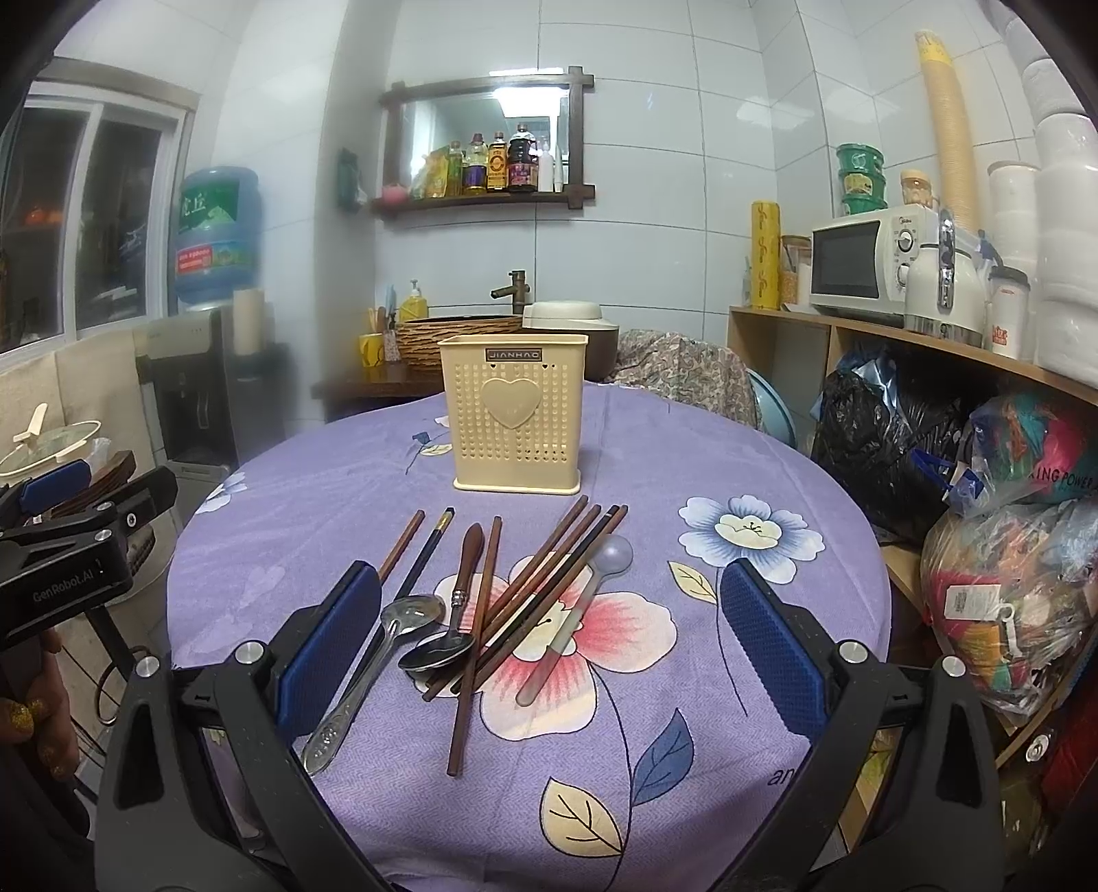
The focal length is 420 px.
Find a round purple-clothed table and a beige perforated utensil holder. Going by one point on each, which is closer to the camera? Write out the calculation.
Round purple-clothed table: pixel (755, 473), depth ≈ 46.2 cm
Beige perforated utensil holder: pixel (513, 414), depth ≈ 40.2 cm
Comparison: 40.2 < 46.2
Closer: beige perforated utensil holder
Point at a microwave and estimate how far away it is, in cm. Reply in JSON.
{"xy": [872, 263], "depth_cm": 67.6}
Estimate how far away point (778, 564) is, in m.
0.300
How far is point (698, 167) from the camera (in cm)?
119.8
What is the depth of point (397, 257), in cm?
133.7
